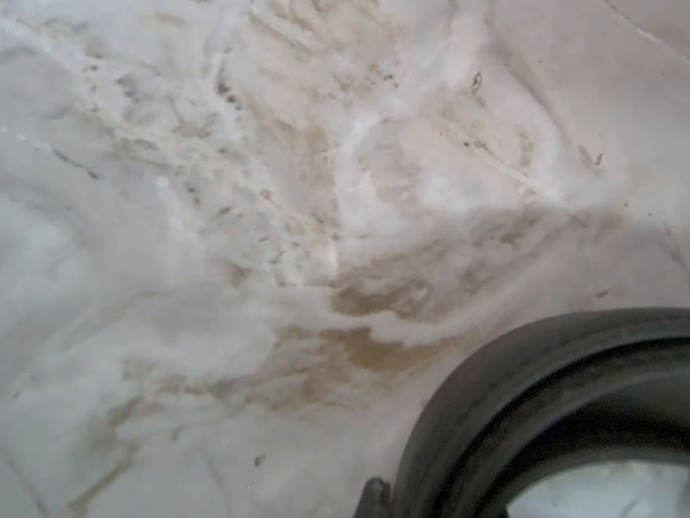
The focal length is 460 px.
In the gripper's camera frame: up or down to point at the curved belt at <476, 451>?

up

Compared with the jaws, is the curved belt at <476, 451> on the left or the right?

right

